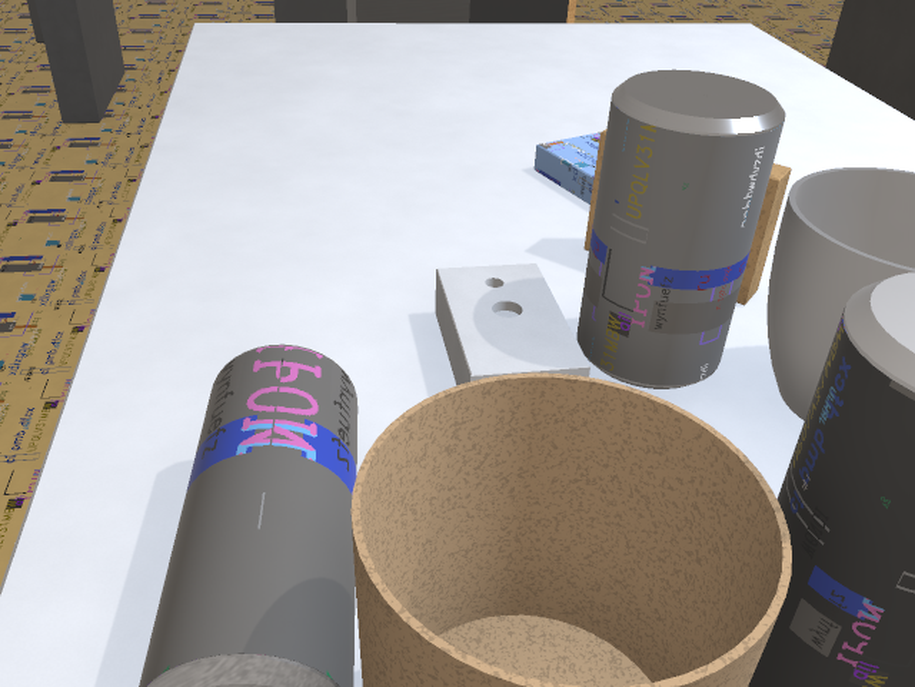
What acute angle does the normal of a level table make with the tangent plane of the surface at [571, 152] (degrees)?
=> about 90 deg
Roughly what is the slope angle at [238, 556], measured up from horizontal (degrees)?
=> about 5 deg
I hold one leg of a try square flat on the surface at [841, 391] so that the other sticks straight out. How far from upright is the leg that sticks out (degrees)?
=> about 90 deg
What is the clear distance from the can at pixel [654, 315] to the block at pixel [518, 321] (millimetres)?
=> about 11mm
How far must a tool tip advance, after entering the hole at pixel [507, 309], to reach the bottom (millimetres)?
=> about 5mm
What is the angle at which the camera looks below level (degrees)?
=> about 34 deg
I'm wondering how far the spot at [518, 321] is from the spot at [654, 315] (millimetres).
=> about 58mm
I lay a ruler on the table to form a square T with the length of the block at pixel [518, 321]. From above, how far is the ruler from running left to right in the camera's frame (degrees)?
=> about 12 deg
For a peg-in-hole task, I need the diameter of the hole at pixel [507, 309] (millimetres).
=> about 14mm
